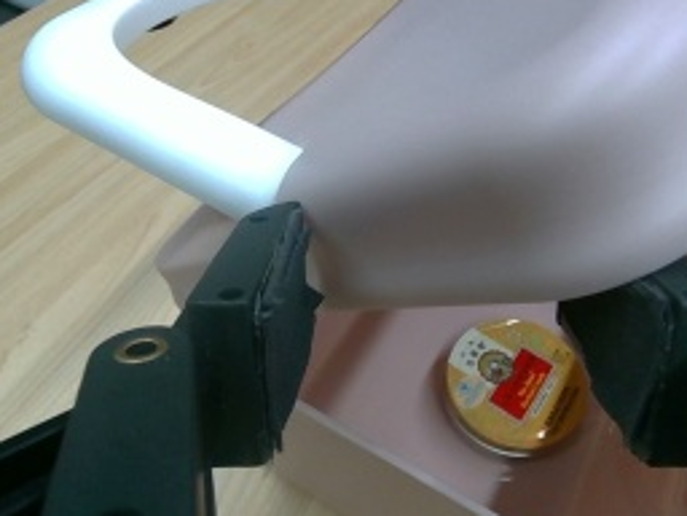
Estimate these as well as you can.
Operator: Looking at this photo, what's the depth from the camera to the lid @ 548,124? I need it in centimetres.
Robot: 7.0 centimetres
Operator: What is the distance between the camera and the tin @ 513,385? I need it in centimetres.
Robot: 27.9 centimetres
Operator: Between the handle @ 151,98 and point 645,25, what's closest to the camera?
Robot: Point 645,25
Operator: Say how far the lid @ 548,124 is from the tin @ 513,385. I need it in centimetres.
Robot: 23.1 centimetres
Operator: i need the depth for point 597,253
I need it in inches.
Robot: 2.9 inches
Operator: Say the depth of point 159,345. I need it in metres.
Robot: 0.073 metres
